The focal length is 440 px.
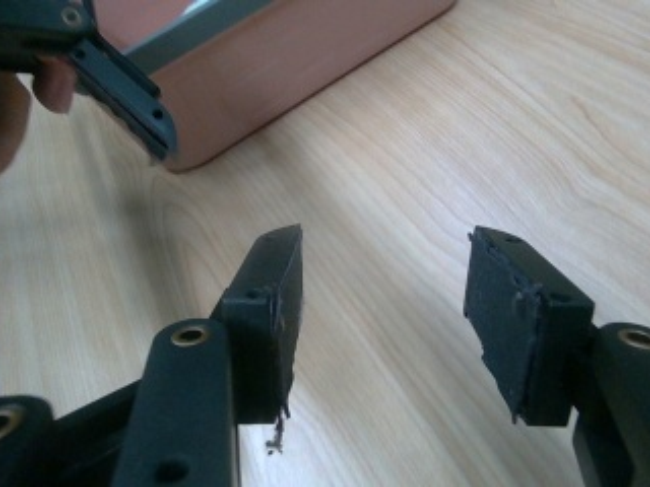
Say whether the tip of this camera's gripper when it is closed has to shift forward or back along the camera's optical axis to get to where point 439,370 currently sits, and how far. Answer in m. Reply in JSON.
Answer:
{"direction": "forward", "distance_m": 0.074}

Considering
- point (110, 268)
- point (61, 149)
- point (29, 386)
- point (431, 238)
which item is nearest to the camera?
point (431, 238)

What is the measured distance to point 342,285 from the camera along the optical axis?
8.64 inches

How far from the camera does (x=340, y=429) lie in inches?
7.29

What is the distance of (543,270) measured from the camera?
0.261 ft

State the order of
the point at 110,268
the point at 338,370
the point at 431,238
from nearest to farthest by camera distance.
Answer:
the point at 338,370, the point at 431,238, the point at 110,268

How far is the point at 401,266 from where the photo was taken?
21.6cm

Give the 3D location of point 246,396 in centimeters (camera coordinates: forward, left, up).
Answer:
(7.7, 1.3, -2.7)

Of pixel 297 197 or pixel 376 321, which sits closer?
pixel 376 321

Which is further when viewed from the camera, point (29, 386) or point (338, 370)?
point (29, 386)

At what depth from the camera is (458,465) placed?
16.6 centimetres

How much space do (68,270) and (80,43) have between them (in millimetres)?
180

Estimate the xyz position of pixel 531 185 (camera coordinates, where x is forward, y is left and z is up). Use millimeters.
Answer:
(219, -105, 29)

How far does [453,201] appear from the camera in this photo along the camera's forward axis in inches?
8.90

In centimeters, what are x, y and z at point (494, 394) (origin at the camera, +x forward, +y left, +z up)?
(17.5, -6.9, -6.1)

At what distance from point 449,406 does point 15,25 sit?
0.197 m

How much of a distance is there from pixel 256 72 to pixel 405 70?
0.098m

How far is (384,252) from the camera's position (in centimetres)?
22.2

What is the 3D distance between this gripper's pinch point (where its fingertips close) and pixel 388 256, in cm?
11.0

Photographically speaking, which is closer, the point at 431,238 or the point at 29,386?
the point at 431,238

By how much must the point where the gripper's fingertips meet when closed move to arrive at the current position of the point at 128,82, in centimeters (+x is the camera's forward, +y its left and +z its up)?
(2.7, 7.4, 5.7)

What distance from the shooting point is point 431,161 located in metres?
0.243

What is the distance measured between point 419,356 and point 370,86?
0.182 m

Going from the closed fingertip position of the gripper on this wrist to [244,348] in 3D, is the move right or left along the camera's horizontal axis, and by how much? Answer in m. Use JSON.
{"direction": "left", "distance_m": 0.027}

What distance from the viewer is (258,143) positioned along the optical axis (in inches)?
11.40

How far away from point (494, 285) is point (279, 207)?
181 mm

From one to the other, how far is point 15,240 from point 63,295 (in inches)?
2.93
